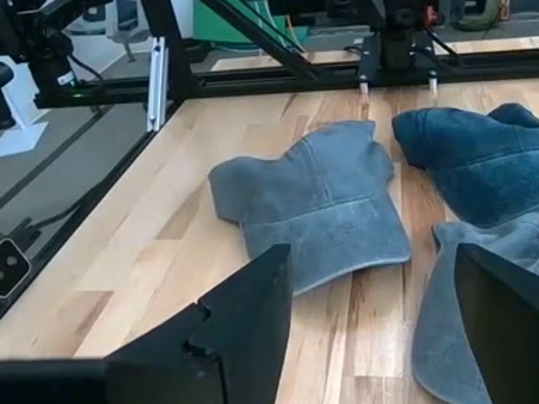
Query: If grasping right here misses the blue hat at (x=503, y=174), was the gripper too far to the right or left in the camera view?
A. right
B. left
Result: B. left
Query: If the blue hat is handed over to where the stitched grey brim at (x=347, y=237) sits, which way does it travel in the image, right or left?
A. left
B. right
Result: A. left
